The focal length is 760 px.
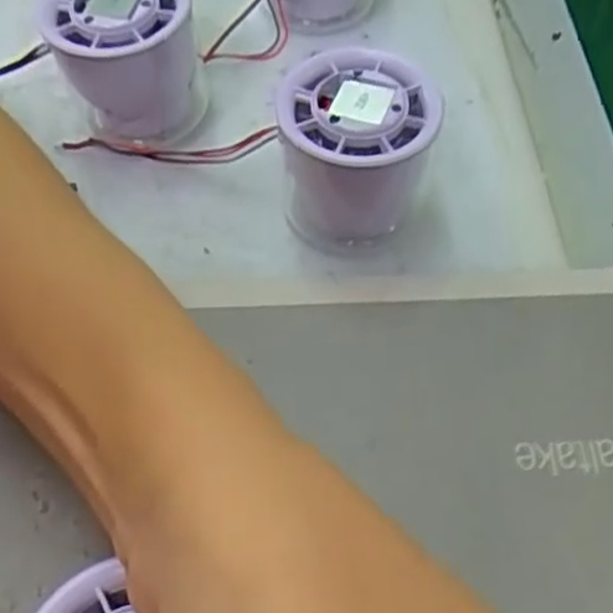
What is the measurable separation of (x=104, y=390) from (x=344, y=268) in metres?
0.156

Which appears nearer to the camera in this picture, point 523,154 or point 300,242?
point 300,242

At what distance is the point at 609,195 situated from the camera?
323 mm

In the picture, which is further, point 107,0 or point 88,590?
point 107,0

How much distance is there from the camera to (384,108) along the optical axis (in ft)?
0.877

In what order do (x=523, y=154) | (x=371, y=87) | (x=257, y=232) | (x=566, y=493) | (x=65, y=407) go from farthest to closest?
1. (x=523, y=154)
2. (x=257, y=232)
3. (x=371, y=87)
4. (x=566, y=493)
5. (x=65, y=407)

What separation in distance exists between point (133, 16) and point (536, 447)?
0.213 m

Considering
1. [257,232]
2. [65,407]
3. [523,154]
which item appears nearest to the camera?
[65,407]

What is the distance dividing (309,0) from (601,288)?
19.4 cm

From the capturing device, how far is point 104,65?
0.296m

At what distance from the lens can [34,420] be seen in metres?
0.182

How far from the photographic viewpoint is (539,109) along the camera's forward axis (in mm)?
356

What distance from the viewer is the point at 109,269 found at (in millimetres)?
177

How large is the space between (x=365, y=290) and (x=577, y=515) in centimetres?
10.9

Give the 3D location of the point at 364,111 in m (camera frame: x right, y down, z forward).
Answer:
(0.020, -0.067, 0.267)

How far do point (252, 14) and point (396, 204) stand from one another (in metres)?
0.132

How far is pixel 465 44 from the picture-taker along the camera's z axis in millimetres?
366

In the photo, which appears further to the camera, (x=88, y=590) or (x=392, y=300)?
(x=392, y=300)

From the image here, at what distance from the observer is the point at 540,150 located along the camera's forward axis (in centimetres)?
34.4

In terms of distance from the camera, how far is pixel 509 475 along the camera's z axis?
0.247 m

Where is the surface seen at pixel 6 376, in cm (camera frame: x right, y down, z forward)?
(-7.2, 1.7, 18.5)

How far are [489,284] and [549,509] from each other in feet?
0.287

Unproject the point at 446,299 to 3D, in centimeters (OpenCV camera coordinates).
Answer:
(5.2, -0.2, 28.5)
